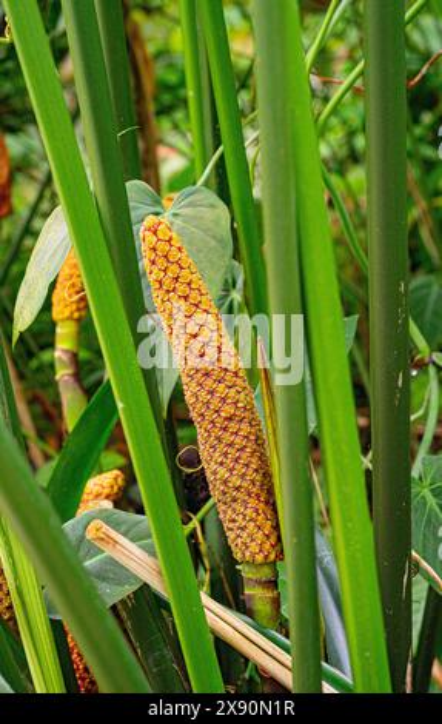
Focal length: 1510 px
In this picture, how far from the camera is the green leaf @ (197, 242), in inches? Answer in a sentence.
The camera is 31.2 inches from the green leaf @ (197, 242).
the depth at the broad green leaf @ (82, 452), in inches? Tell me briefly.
32.3 inches or so.
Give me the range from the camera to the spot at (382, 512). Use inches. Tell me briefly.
28.4 inches from the camera.
